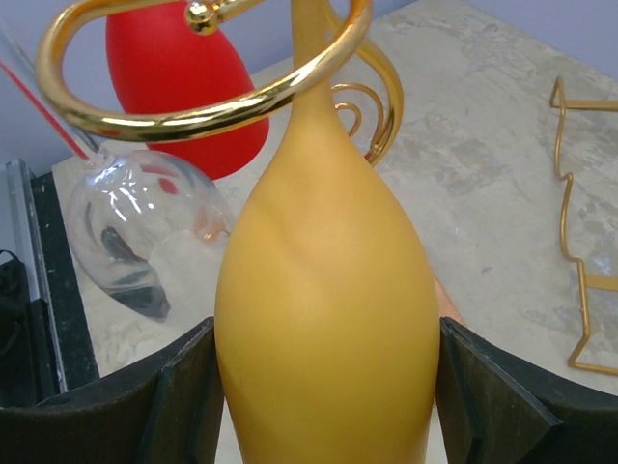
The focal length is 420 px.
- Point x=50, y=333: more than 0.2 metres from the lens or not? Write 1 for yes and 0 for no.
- 1
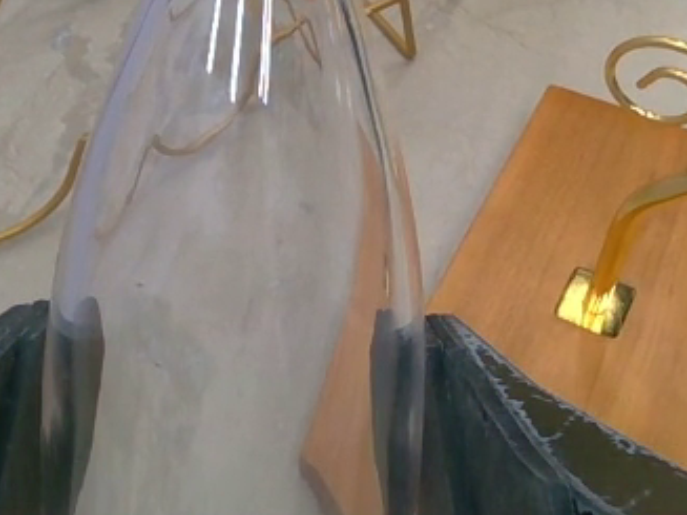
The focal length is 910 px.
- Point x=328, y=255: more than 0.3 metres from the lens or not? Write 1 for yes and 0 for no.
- 0
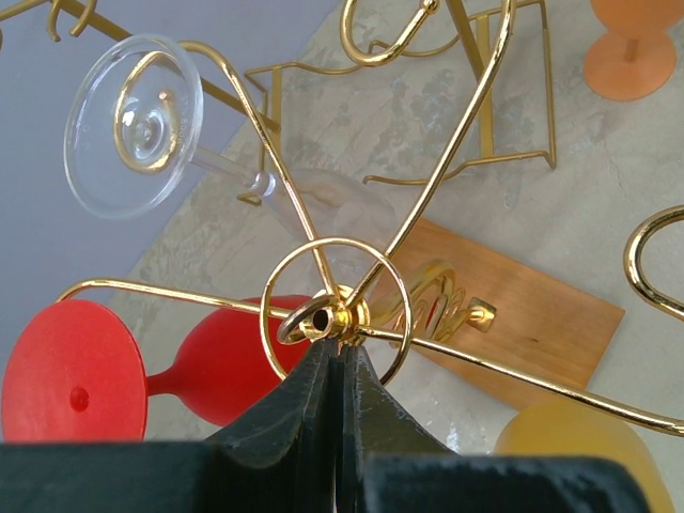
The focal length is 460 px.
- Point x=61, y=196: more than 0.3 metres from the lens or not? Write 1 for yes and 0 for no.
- 1
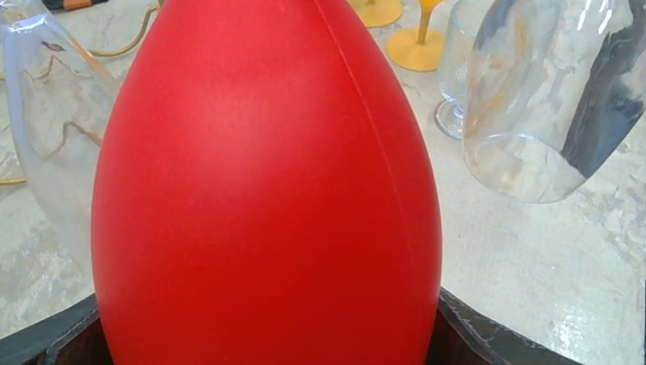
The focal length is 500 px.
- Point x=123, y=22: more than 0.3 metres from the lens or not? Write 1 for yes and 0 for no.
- 1
